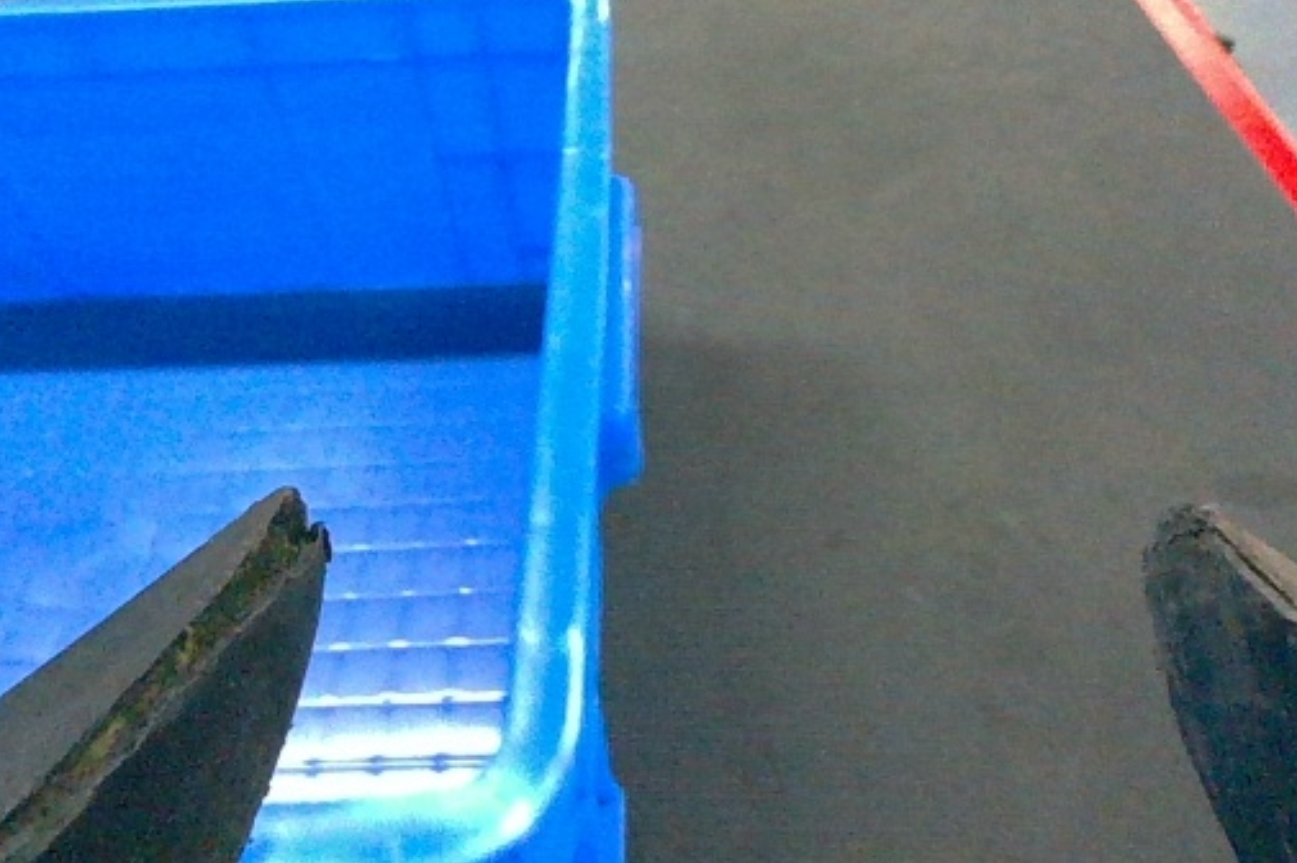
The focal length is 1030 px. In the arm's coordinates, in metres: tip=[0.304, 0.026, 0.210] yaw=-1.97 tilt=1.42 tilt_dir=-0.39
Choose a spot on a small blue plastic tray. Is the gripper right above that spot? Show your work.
Small blue plastic tray: pixel (163, 258)
Going straight down, the gripper lands: below the image
Offset right in the image ≈ -0.252 m
Offset up in the image ≈ 0.315 m
Image right, in the arm's axes = (cos(yaw), sin(yaw)) = (cos(-1.97), sin(-1.97)) = (-0.389, -0.921)
Image up, in the arm's axes = (-sin(yaw), cos(yaw)) = (0.921, -0.389)
Move = offset right × image right + offset up × image up = -0.252 × (-0.389, -0.921) + 0.315 × (0.921, -0.389) = (0.388, 0.110) m
Target = tip + move = (0.304, 0.026) + (0.388, 0.110) = (0.692, 0.136) m
Distance to move = √(0.388² + 0.110²) = 0.403 m
Lined up (within 0.02 m)? 0.403 ≥ 0.02, so no
